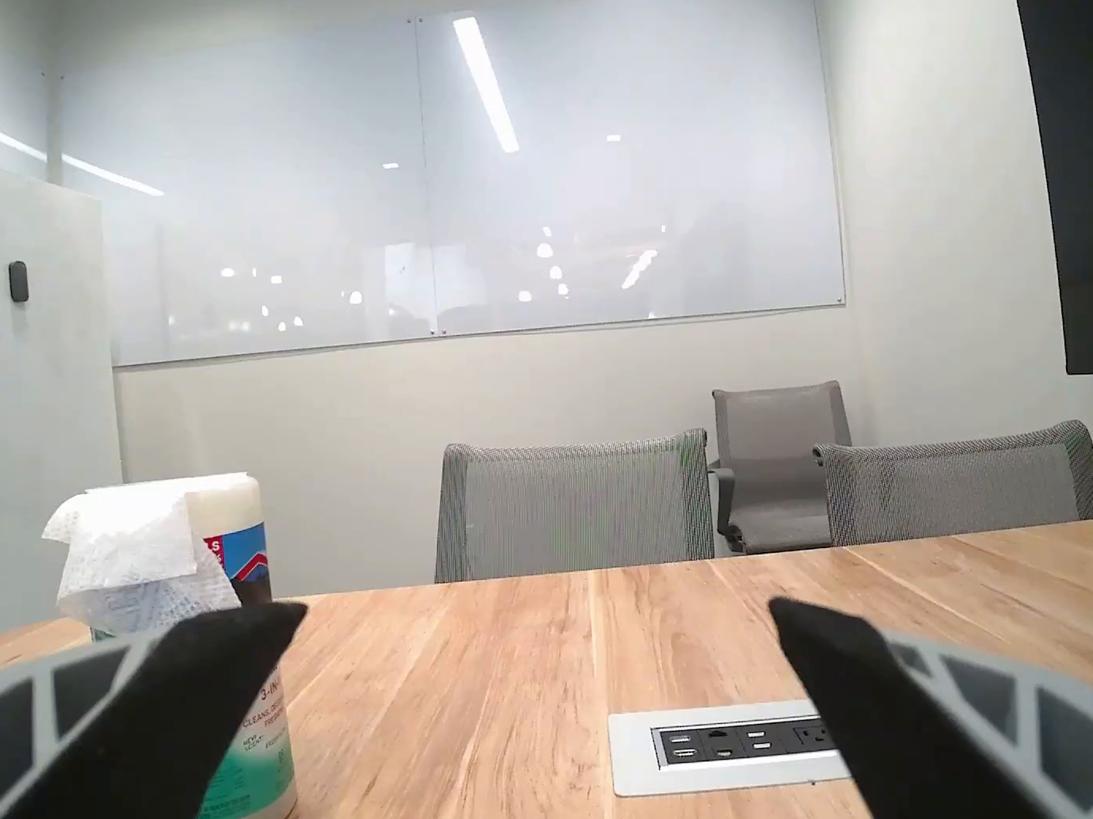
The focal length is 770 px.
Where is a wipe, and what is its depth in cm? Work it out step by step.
Position in the image: (135, 573)
Opposite edges: (63, 570), (208, 545)
Size in pixels = √((208 - 63)² + (570 - 545)²) = 147 px
Real size ≈ 7.7 cm
Distance from the camera = focal length × real size / size in pixels = 770 × 7.7 / 147 = 40.3 cm
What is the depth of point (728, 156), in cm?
273.8
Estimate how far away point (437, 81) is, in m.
2.817
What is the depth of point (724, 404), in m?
2.633
